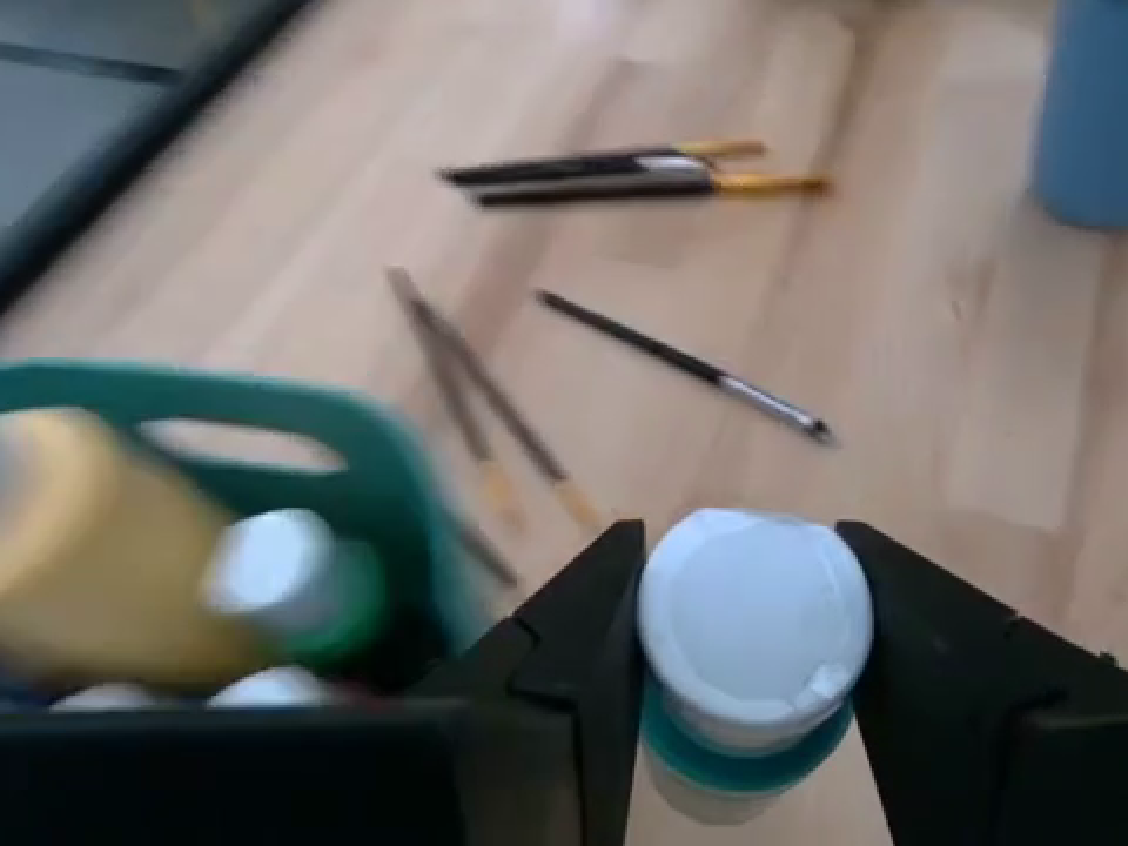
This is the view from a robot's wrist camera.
width of the white cap at (753, 600) in scene: 2.6 centimetres
